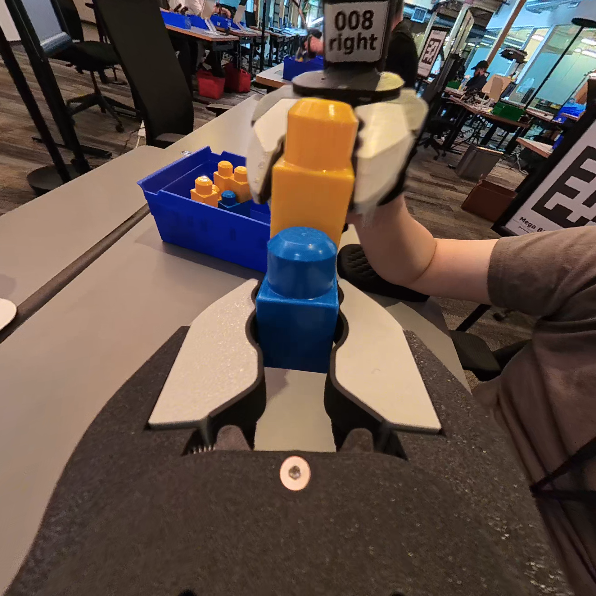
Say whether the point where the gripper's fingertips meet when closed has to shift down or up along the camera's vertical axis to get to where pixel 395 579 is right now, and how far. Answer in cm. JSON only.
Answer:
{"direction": "down", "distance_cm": 5.0}

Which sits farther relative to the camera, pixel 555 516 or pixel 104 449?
pixel 555 516

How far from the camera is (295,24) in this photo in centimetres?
497.1

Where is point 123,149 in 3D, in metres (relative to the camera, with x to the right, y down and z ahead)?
(-1.498, -1.274, 2.149)

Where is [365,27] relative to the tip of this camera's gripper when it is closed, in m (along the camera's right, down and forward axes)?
(0.044, -0.165, 0.016)

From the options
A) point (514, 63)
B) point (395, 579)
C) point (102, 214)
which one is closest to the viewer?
point (395, 579)

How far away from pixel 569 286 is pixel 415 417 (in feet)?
1.250

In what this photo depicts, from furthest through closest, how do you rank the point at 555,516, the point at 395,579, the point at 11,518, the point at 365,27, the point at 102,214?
the point at 102,214 > the point at 555,516 > the point at 11,518 > the point at 365,27 > the point at 395,579

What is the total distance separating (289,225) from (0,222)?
0.543 meters

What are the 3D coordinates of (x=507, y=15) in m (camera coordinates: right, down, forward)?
(3.920, -5.284, 4.675)

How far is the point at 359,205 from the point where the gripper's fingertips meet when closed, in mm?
58

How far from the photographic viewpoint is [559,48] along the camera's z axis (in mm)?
4278

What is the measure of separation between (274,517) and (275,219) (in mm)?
100

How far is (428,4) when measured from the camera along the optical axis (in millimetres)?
4984

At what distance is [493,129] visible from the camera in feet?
11.904

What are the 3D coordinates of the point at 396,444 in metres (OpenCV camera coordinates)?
(0.024, 0.035, 0.060)

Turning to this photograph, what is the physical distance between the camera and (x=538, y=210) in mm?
641

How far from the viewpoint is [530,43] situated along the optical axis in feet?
15.490

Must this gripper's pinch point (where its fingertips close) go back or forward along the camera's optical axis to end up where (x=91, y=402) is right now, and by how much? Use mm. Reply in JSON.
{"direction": "forward", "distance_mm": 108}

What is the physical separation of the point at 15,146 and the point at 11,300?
2577 mm

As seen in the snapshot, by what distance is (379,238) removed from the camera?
1.168ft

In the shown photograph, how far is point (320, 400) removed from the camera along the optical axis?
30.2cm

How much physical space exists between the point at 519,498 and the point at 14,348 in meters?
0.415

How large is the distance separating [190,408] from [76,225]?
0.512 m

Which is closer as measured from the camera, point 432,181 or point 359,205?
point 359,205

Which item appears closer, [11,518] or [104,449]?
[104,449]

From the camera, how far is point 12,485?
20.2cm
